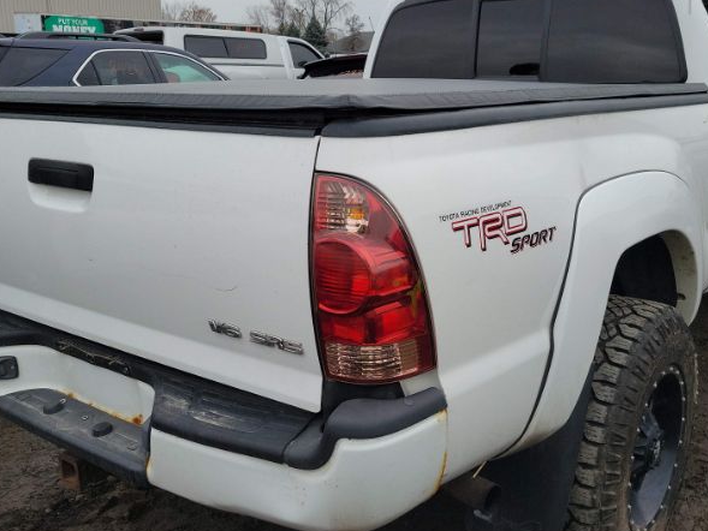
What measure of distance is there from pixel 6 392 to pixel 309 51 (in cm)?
1558

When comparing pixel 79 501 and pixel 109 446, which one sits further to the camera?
pixel 79 501

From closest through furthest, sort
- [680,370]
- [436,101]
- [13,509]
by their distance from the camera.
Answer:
[436,101]
[680,370]
[13,509]

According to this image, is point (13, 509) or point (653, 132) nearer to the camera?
point (653, 132)

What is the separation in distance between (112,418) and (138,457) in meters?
0.23

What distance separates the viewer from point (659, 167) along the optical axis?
2428 mm

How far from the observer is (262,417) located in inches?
69.5

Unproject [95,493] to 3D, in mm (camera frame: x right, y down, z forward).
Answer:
(-1051, 927, 3131)

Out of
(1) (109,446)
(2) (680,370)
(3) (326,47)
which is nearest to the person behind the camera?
(1) (109,446)

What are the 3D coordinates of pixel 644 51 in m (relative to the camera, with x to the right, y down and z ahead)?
(1.29, -0.95, 3.22)

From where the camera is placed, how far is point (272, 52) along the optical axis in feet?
53.3

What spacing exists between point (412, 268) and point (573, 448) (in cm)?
87

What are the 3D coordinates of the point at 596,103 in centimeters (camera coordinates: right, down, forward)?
(72, -48, 218)

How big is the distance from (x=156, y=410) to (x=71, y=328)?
51 centimetres

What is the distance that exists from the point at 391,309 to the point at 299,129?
0.44m

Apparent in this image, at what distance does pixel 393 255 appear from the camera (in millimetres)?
1562

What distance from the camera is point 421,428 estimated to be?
161 cm

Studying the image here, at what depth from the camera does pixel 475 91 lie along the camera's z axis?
193 centimetres

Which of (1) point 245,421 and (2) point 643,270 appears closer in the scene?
(1) point 245,421

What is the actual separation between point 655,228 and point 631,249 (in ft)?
1.20

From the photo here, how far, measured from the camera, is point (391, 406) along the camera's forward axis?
160 cm

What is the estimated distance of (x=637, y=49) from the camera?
127 inches

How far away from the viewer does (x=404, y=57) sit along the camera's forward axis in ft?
13.7
